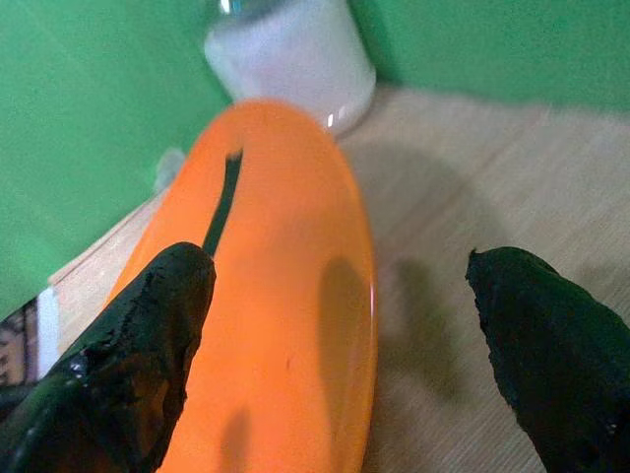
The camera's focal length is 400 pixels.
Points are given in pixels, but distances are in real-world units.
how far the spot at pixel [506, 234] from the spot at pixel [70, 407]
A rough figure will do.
Around 18 centimetres

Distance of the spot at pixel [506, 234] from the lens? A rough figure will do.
Around 18 centimetres

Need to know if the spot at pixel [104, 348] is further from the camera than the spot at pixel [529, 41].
No

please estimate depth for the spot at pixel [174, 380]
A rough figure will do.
Around 7 centimetres

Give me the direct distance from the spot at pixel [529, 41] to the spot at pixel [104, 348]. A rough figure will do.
Around 23 centimetres

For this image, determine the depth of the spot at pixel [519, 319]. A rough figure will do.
Around 8 centimetres

